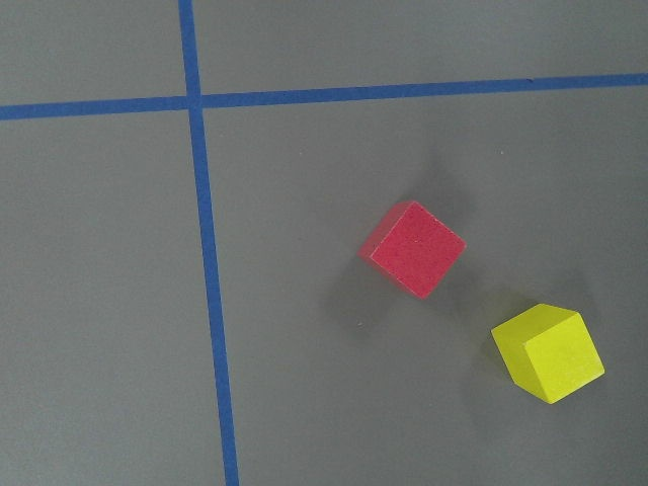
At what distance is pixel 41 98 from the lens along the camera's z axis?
33.4cm

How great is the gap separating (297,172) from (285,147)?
0.069ft

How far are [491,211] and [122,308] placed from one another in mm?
296

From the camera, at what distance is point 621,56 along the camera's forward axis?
0.390 m

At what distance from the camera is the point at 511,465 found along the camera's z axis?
1.287 ft

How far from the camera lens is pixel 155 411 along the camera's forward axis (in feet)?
1.156

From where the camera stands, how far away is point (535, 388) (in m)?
0.350

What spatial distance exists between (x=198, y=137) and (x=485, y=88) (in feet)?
0.749

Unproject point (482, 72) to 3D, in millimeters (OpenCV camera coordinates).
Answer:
(126, -138, 375)

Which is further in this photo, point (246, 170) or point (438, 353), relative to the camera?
point (438, 353)

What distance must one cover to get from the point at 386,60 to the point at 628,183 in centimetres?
23.0

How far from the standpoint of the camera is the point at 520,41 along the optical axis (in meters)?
0.378

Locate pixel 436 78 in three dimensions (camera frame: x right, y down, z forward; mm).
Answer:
(89, -131, 371)

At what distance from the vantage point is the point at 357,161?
0.365m

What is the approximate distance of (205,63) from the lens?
0.347m

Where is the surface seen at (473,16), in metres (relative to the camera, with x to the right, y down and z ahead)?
(0.118, -0.181, 0.372)

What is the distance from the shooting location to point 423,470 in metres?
0.382

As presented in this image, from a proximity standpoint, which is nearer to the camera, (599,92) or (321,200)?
(321,200)

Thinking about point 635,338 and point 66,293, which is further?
point 635,338

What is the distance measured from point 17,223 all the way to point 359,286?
25.4 cm

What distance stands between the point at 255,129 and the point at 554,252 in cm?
26.2
